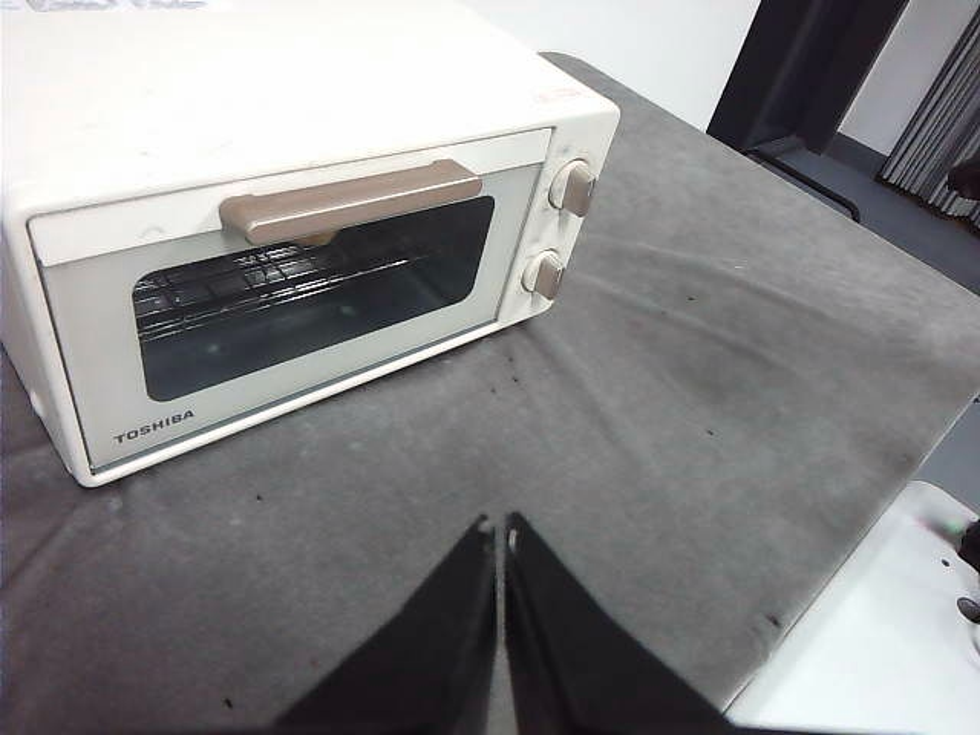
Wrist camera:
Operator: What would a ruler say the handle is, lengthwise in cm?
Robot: 13.5 centimetres
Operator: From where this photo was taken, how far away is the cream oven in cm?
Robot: 32.0 centimetres
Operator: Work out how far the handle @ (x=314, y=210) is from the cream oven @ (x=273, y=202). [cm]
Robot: 1.9 centimetres
